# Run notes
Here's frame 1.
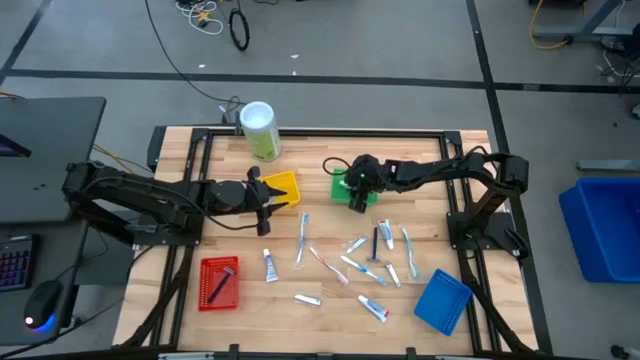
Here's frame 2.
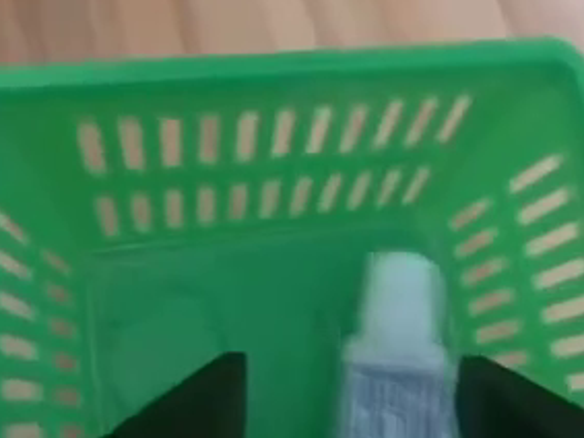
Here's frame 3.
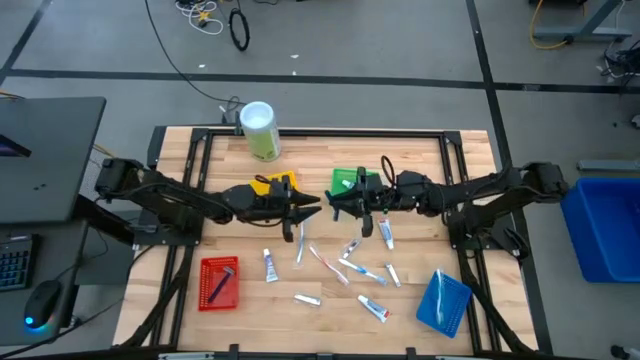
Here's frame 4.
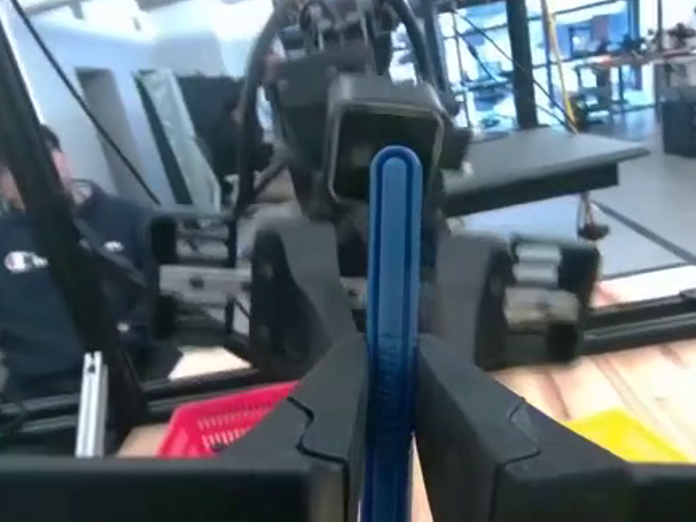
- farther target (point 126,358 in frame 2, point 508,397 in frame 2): point 126,358 in frame 2
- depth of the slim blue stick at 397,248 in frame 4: 9.3 centimetres
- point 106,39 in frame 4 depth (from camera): 390.7 centimetres
